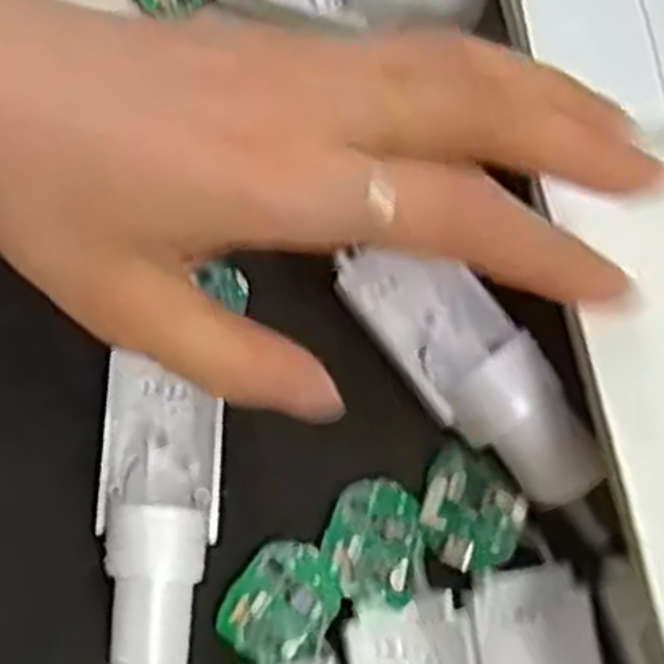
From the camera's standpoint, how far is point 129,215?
19.5 cm

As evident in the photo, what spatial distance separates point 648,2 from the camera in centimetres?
28.8

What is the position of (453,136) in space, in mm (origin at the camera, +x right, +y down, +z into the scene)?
(23, -40, 210)

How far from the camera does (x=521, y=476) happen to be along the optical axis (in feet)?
0.99

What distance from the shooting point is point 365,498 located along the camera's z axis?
0.32m

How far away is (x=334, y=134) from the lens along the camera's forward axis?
20.0cm

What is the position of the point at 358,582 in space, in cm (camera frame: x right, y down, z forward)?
(0.6, 7.3, 30.9)

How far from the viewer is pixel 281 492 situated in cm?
37.3

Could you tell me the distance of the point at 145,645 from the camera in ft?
0.88

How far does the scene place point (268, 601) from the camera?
0.30m

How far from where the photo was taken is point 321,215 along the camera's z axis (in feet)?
0.65

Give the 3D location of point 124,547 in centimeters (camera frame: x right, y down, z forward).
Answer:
(-5.7, 5.8, 27.0)
